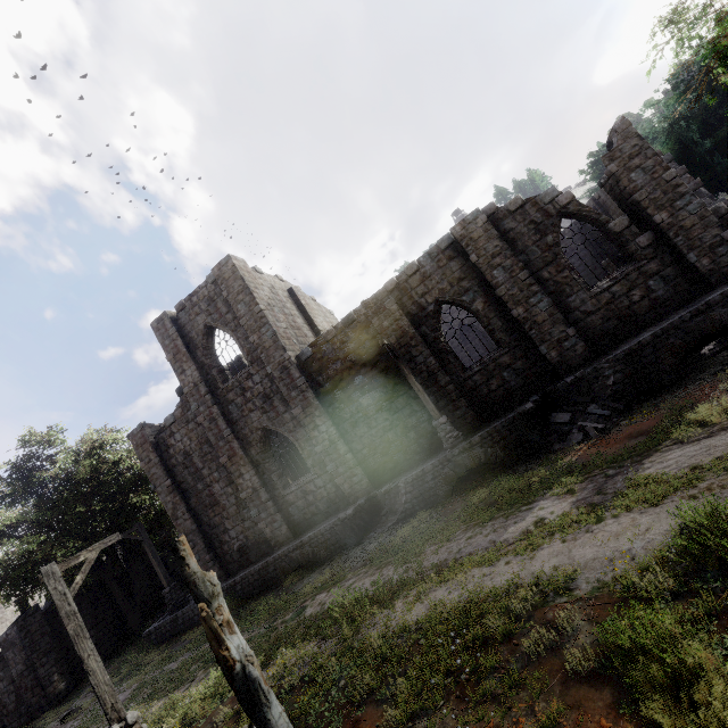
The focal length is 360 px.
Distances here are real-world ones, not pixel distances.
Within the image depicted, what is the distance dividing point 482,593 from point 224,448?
1422 cm

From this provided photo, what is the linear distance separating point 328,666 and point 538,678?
172 inches

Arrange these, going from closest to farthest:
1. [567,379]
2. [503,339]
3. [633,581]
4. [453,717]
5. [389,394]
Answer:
[453,717] < [633,581] < [567,379] < [503,339] < [389,394]

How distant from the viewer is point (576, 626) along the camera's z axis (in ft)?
16.4

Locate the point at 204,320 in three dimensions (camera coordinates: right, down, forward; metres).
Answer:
(-8.05, -2.21, 18.34)

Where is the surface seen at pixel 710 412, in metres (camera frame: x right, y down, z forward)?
(7.42, 1.04, 7.80)

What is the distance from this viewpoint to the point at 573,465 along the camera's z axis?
9547 millimetres

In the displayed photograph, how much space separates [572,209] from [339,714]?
15764 mm

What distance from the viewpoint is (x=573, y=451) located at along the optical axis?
415 inches

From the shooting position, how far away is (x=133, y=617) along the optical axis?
70.0ft

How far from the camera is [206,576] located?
21.8 feet

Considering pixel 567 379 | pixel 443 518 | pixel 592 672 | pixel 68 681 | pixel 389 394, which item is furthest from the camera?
pixel 68 681

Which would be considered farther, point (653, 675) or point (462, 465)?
point (462, 465)

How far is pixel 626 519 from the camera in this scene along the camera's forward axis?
6328 millimetres

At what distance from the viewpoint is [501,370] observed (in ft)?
46.6

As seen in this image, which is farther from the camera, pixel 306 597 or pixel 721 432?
pixel 306 597

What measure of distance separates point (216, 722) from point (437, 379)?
38.1 feet

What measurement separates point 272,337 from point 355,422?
549 cm

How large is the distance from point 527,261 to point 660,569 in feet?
36.8

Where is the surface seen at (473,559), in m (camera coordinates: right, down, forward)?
(2.42, 4.30, 8.02)

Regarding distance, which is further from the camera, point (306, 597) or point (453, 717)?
point (306, 597)

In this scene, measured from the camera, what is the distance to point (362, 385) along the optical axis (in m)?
15.9

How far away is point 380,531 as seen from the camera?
13.7 m
